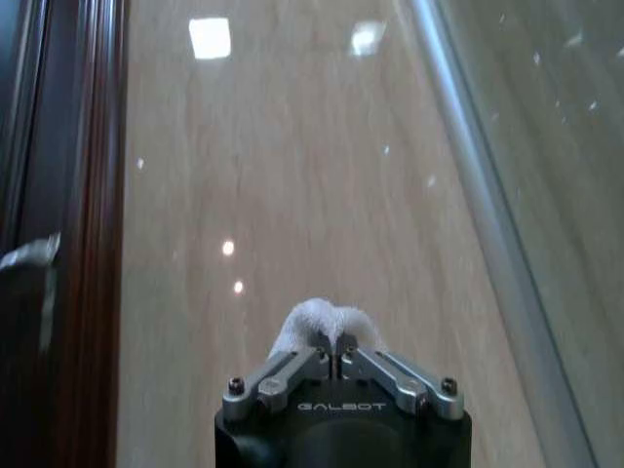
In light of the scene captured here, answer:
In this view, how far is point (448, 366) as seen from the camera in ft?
1.23
